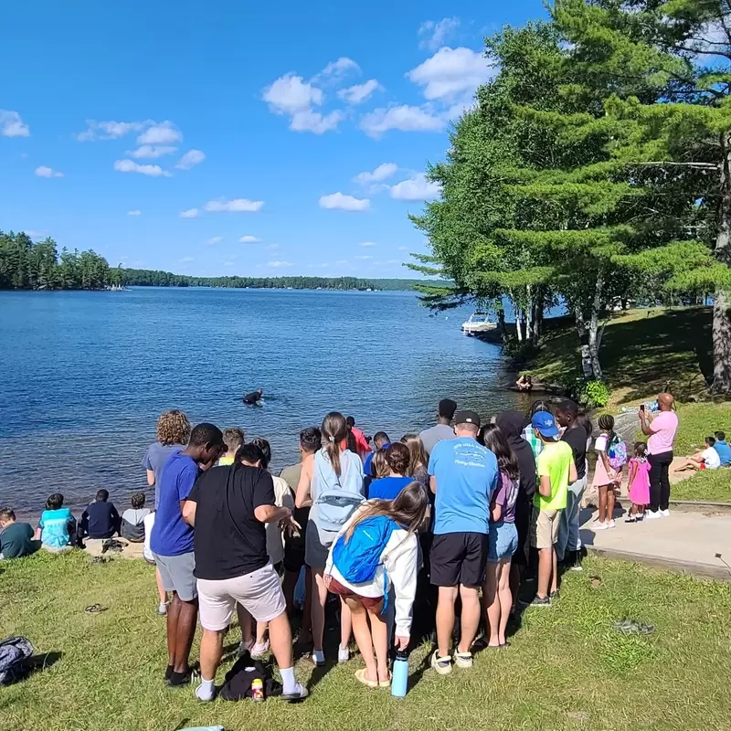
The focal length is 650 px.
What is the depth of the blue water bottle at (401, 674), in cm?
470.3
